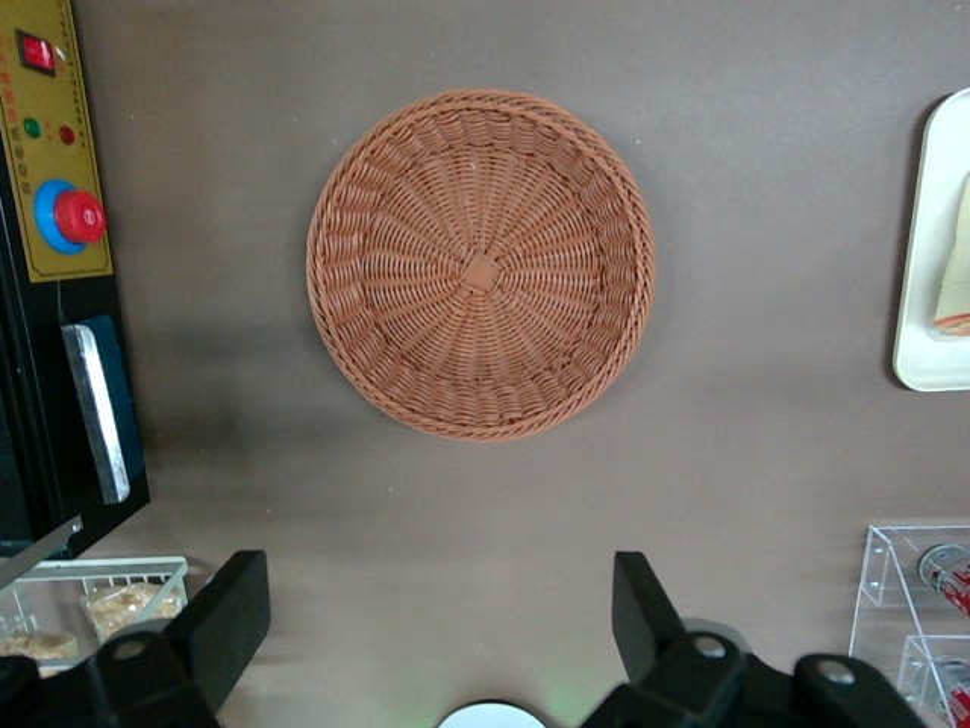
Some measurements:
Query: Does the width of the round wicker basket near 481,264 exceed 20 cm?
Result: yep
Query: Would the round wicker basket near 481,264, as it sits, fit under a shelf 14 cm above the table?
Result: yep
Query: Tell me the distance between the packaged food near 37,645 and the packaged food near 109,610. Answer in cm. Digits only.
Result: 6.8
